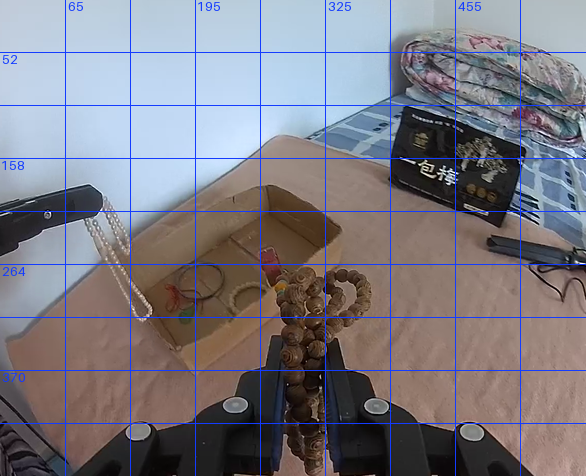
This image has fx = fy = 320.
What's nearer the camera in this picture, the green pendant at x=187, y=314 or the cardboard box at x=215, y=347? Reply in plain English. The cardboard box is closest.
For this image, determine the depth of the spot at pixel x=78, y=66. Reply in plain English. The spot at pixel x=78, y=66 sits about 13.0 inches away.
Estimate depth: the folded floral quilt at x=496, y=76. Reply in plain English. Its depth is about 31.5 inches.
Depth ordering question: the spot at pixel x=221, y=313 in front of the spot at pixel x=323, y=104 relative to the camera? yes
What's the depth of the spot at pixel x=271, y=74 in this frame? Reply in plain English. 25.1 inches from the camera.
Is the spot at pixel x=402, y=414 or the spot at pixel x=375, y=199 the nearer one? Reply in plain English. The closer one is the spot at pixel x=402, y=414.
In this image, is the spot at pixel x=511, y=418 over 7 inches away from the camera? yes
